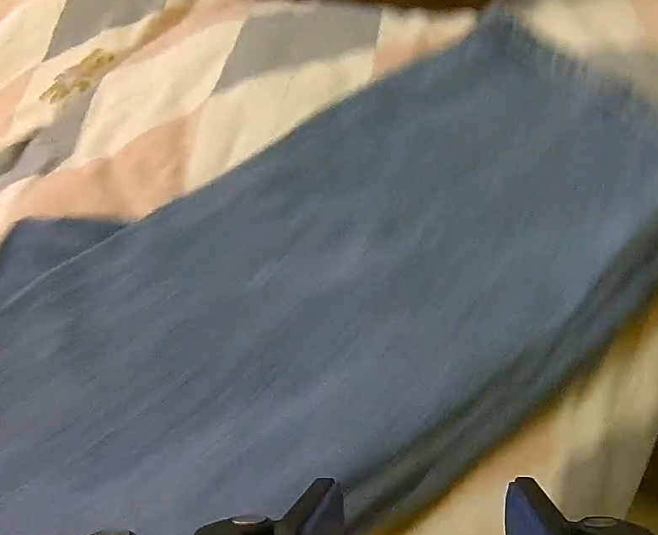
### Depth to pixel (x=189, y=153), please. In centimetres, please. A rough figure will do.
43 centimetres

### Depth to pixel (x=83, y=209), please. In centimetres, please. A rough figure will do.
39 centimetres

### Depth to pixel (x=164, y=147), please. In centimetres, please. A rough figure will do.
44 centimetres

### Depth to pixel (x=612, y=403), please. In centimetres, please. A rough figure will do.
26 centimetres

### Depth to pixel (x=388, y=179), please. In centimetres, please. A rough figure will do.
32 centimetres

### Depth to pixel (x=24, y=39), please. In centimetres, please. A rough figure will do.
60 centimetres

